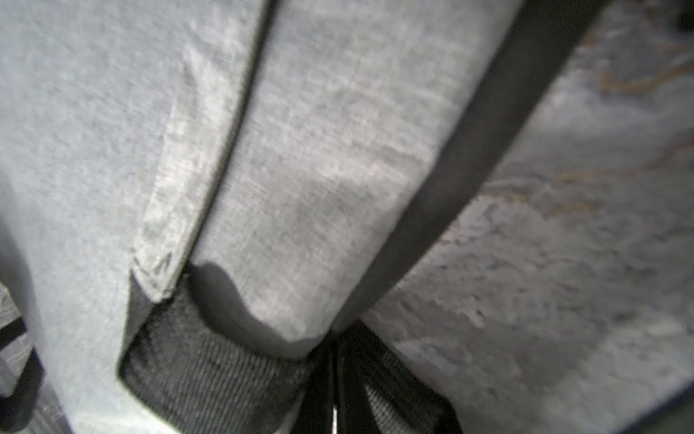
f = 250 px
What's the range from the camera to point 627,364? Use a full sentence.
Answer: The z-distance from the camera to point 627,364 is 65 millimetres.
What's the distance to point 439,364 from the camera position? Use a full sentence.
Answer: Point 439,364 sits 82 millimetres from the camera.
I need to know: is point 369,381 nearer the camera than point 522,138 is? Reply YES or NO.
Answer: NO
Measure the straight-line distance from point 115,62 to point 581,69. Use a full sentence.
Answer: Point 581,69 lies at a distance from point 115,62 of about 130 millimetres.
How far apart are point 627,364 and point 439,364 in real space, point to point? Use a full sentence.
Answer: Measured in 3D, the distance from point 627,364 to point 439,364 is 45 millimetres.
